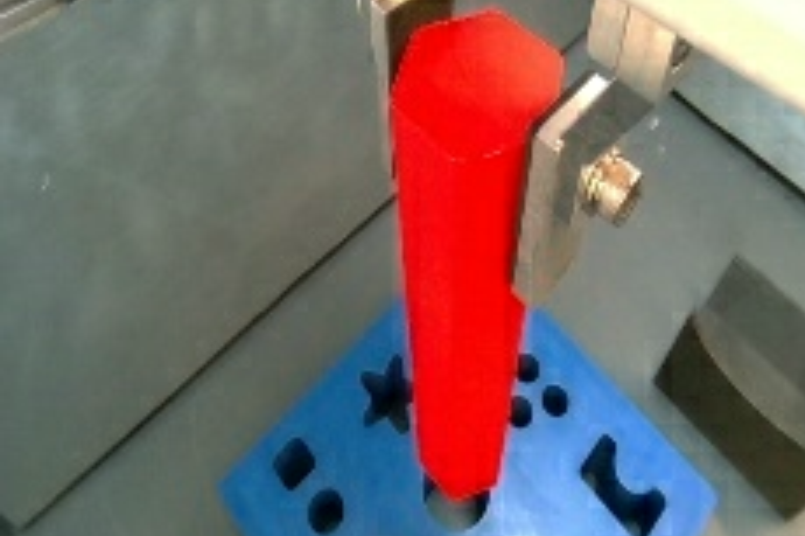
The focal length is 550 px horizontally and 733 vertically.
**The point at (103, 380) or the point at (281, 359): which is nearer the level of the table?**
the point at (281, 359)

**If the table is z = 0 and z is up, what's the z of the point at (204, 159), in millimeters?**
86 millimetres

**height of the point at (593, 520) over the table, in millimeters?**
50 millimetres

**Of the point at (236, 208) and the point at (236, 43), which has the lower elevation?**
the point at (236, 208)

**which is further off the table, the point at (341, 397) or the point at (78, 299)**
the point at (78, 299)

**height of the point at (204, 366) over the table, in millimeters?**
0 millimetres

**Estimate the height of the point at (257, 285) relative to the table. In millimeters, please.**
18 millimetres

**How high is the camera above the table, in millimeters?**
386 millimetres

